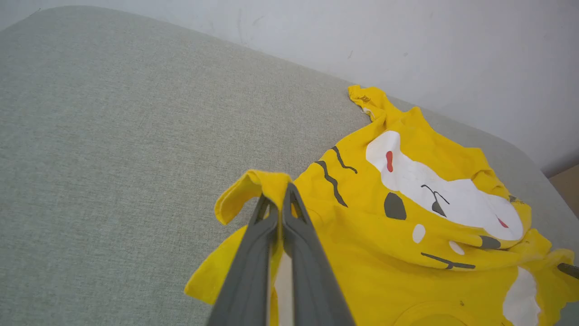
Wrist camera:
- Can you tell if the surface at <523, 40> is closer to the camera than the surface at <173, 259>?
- no
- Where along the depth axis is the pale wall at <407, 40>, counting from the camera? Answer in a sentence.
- Its depth is about 50.2cm.
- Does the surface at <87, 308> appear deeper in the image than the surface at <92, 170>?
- no
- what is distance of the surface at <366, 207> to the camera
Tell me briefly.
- Approximately 22.0cm.
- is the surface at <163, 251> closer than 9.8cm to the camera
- no
